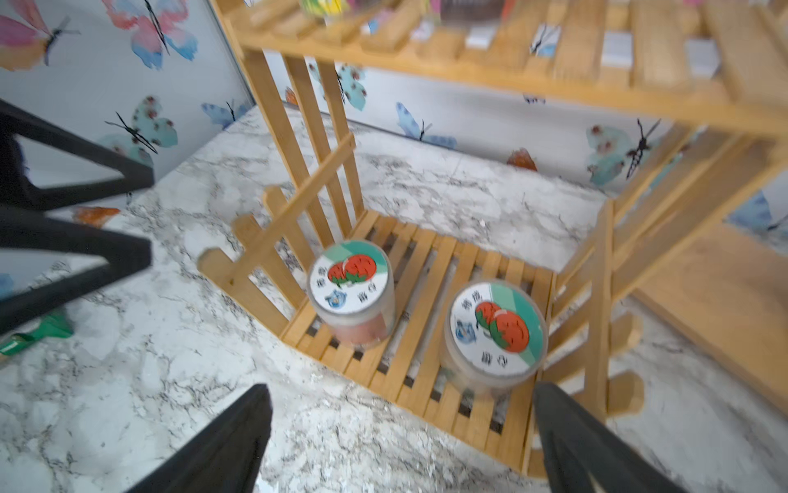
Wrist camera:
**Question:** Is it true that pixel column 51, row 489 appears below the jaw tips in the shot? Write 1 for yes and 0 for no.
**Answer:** 1

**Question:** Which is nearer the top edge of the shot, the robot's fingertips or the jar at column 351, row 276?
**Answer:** the jar at column 351, row 276

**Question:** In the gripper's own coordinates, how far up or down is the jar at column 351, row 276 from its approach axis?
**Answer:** down 5.7 cm

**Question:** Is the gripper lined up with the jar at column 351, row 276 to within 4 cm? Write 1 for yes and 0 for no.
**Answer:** 0

